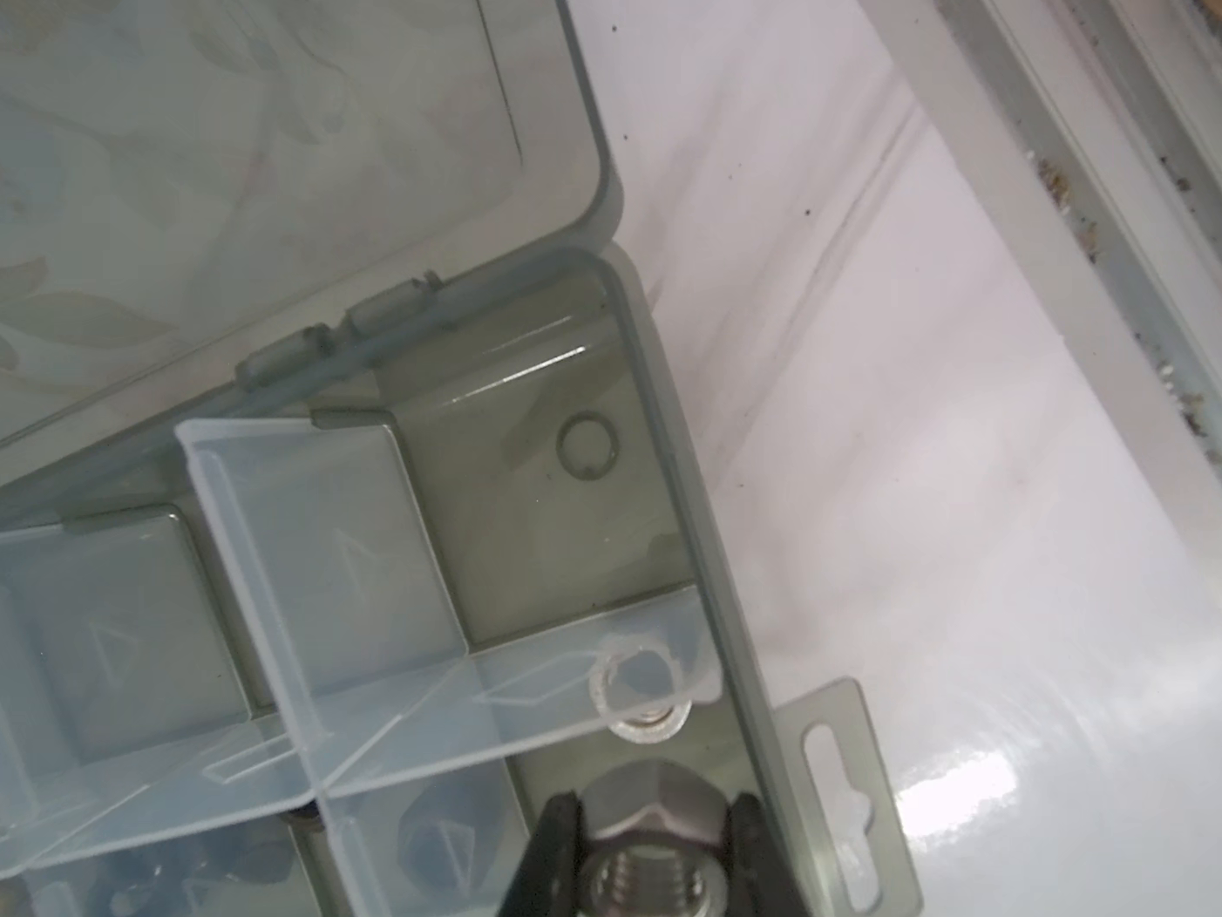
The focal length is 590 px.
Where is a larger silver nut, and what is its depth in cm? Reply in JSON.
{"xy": [653, 869], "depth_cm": 9.1}
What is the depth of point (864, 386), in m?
0.132
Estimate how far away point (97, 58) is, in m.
0.161
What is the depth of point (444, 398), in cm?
14.8
